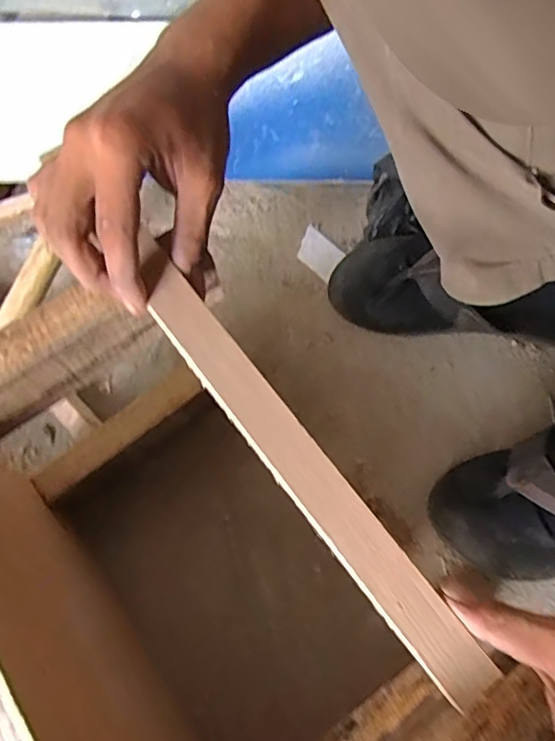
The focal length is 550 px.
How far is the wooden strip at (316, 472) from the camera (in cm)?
28.1
